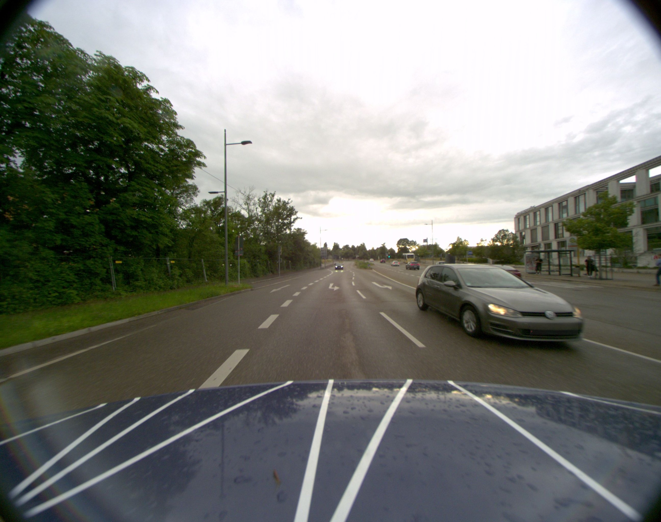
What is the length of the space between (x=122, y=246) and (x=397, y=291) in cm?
1541

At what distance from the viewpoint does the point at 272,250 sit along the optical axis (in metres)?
31.8

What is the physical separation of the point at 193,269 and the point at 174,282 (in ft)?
9.15

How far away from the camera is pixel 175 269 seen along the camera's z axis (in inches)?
657

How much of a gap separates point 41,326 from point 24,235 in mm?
5700

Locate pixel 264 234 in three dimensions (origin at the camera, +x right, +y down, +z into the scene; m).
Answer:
(-9.65, -4.21, 33.42)

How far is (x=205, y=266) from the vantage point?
18705 millimetres

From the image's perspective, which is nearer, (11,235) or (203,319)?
(203,319)

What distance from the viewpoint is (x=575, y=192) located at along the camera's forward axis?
4345cm

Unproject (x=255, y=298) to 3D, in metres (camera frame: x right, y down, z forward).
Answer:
(-3.92, 1.79, 11.84)

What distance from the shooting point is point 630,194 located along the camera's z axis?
132 ft

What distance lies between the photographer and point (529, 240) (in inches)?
2286

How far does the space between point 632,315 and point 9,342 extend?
17.1 meters

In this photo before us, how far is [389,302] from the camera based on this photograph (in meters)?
9.73

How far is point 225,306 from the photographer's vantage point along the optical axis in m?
9.85

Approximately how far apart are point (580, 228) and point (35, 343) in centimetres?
2866

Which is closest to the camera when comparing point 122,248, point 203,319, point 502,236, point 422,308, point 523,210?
point 422,308

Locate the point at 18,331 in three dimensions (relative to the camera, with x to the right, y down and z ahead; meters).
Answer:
(-7.52, 1.64, 5.58)

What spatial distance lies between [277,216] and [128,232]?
75.6 ft

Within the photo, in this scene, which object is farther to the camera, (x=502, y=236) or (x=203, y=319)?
(x=502, y=236)

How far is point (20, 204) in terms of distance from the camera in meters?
8.24

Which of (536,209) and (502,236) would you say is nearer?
(502,236)

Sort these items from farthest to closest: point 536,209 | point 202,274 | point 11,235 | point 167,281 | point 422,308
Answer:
point 536,209 → point 202,274 → point 167,281 → point 11,235 → point 422,308
